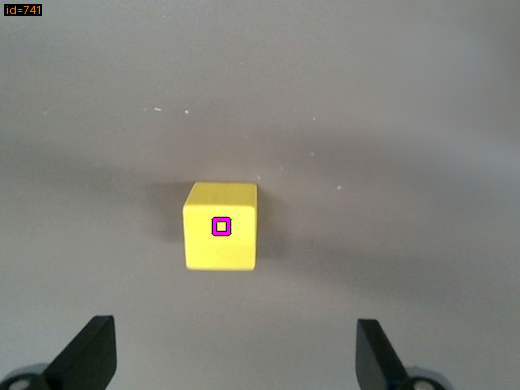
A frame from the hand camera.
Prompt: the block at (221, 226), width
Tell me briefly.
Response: It measures about 0.051 metres.

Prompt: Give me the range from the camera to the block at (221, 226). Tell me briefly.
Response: The depth is 0.283 metres.

